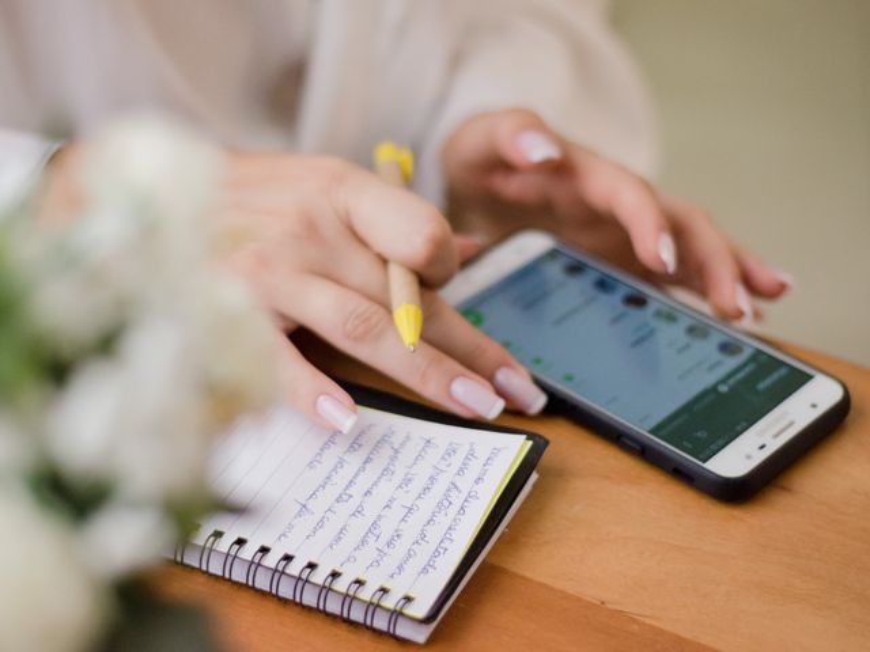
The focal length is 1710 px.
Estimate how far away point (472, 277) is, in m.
0.63
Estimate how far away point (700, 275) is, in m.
0.67
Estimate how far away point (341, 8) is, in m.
0.71
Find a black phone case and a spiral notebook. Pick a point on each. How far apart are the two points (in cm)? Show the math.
Black phone case: pixel (696, 469), depth ≈ 54.2 cm
Spiral notebook: pixel (363, 508), depth ≈ 52.5 cm
Difference across the image ≈ 10.5 cm
Depth difference = 54.2 - 52.5 = 1.7 cm
Total distance = sqrt(difference across the image^2 + depth difference^2) = sqrt(10.5^2 + 1.7^2) = 10.6 cm
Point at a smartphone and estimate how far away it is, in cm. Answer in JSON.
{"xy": [650, 366], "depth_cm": 58.9}
